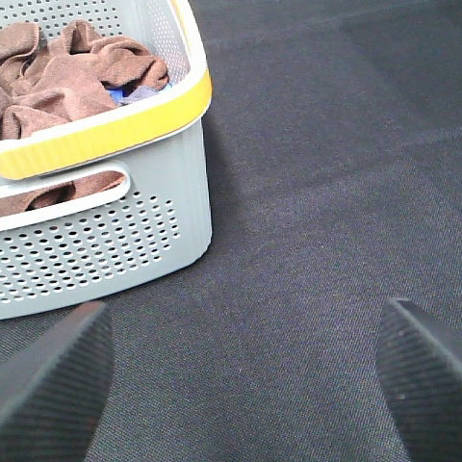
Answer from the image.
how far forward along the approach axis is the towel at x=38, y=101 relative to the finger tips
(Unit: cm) I'd say 34.9 centimetres.
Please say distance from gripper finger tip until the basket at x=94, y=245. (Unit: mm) About 260 millimetres straight-line.
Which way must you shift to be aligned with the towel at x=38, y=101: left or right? Easy: left.
